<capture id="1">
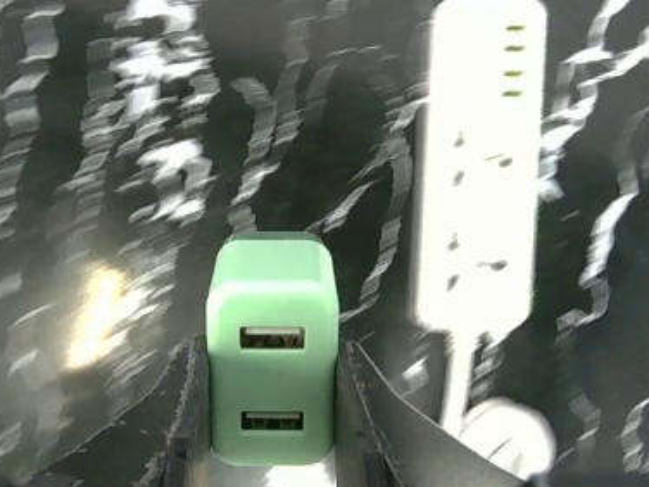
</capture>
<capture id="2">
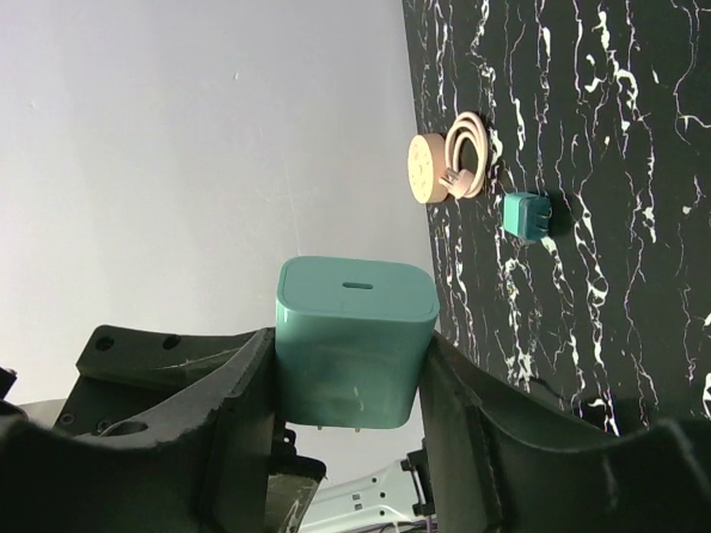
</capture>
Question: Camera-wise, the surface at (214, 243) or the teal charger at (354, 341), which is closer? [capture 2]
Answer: The teal charger at (354, 341) sits closer.

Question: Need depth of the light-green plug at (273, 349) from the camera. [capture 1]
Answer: Roughly 131 millimeters.

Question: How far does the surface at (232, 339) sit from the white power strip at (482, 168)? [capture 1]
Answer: I get 223 millimeters.

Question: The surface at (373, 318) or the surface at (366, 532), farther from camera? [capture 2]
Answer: I think the surface at (366, 532).

